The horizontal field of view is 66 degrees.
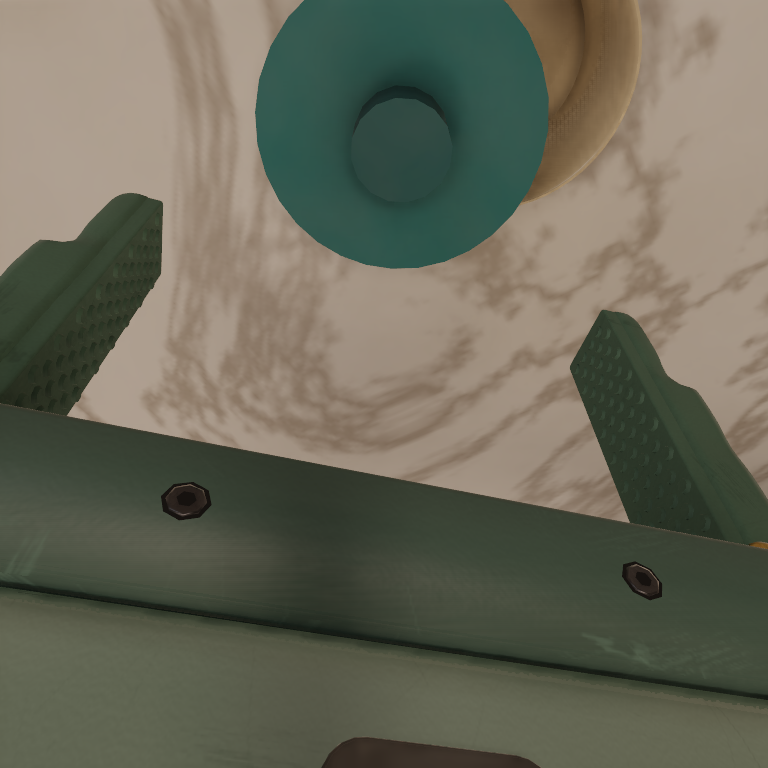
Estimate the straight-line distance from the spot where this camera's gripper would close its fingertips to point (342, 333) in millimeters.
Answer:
212

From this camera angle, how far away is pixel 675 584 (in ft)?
0.22

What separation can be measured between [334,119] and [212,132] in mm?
99

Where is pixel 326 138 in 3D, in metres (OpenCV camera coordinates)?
(-0.022, -0.093, 0.224)

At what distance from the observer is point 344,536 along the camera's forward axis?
0.199 feet

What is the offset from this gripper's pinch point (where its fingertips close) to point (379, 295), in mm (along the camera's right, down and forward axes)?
(-3, -28, 193)

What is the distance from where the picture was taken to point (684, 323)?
1.156ft

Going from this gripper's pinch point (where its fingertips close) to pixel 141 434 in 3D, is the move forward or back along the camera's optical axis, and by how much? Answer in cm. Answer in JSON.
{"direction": "back", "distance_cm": 8.7}

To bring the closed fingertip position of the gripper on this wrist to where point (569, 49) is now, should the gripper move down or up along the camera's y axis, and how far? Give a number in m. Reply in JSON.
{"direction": "up", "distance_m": 0.122}

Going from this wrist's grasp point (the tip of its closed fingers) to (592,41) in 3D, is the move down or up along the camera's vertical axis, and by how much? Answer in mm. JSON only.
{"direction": "up", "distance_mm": 120}

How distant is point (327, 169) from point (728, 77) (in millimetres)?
193

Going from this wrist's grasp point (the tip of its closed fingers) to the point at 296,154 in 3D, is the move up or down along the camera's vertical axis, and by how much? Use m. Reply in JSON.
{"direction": "up", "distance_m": 0.065}

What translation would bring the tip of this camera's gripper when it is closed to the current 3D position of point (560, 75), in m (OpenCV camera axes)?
(0.079, -0.114, 0.112)

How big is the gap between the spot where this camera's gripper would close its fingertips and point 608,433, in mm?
64

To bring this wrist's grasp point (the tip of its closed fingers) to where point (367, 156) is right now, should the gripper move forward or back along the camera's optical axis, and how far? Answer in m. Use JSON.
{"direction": "forward", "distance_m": 0.058}

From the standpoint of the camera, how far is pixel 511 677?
0.05 meters

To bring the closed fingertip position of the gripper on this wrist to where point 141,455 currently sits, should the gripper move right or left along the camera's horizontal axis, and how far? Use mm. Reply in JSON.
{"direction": "left", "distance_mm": 26}

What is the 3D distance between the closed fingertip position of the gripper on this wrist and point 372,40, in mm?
108

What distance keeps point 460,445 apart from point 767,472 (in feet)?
0.74

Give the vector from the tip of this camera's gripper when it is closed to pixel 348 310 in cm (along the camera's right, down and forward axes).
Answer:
(-2.1, -2.0, 20.0)
